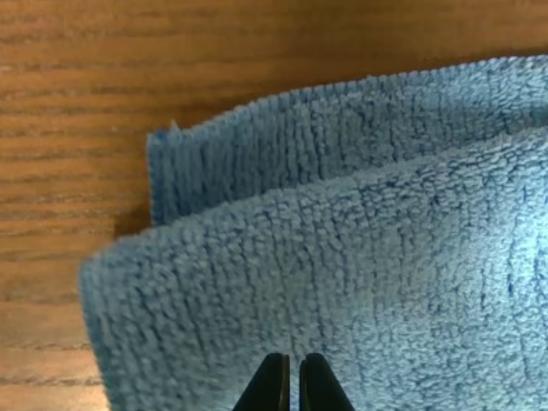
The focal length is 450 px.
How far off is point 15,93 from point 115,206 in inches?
1.53

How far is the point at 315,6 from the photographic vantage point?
0.125m

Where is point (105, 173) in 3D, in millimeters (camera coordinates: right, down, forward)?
(-44, -9, 120)

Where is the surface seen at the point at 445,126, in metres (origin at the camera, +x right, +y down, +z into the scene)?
(0.048, -0.022, 0.125)

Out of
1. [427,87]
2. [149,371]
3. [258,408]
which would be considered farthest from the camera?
[427,87]

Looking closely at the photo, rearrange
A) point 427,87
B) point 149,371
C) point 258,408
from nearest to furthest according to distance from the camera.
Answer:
1. point 258,408
2. point 149,371
3. point 427,87

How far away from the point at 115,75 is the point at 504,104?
4.25 inches

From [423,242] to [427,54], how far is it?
0.054m

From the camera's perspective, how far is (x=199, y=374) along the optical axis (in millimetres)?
106

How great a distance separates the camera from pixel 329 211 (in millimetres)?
113

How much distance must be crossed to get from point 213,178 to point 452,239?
0.064 metres

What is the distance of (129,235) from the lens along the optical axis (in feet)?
0.398

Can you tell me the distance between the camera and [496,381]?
0.117 metres

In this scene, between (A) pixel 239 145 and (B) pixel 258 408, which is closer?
(B) pixel 258 408

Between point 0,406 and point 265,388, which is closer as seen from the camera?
point 265,388

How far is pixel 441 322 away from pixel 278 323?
0.043 metres

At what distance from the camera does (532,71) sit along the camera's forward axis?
0.413ft

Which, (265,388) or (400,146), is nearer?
(265,388)

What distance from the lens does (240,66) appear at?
0.404ft

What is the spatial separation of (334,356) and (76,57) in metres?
0.103

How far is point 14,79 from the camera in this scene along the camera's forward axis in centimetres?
11.9

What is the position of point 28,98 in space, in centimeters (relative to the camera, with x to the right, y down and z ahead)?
(-6.4, -2.8, 11.9)

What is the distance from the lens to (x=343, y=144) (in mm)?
122
